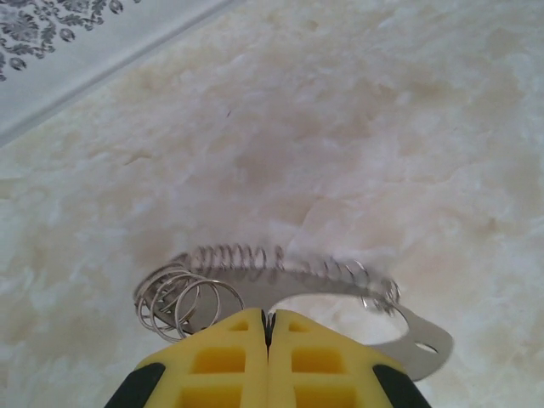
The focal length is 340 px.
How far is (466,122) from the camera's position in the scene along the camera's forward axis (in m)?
0.280

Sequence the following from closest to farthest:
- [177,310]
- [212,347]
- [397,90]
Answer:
[212,347] → [177,310] → [397,90]

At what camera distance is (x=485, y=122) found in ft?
0.907

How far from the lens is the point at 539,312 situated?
0.221 metres

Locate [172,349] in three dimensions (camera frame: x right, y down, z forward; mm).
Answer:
(-20, 30, 70)

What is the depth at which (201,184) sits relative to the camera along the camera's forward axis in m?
0.304

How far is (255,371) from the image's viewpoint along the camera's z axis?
0.062m

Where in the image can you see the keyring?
(340, 291)

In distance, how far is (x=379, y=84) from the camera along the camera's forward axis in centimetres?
30.9

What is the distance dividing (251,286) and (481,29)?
1.042ft

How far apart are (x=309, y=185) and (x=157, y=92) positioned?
0.198m

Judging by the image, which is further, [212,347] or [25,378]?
[25,378]

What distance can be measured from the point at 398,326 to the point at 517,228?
115mm

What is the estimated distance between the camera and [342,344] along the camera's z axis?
0.072 meters

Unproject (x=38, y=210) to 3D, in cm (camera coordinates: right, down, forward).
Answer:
(-22.5, 0.4, 32.7)

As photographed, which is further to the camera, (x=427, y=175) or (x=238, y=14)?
(x=238, y=14)

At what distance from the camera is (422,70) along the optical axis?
1.004 feet

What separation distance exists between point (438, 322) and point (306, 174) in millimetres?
149
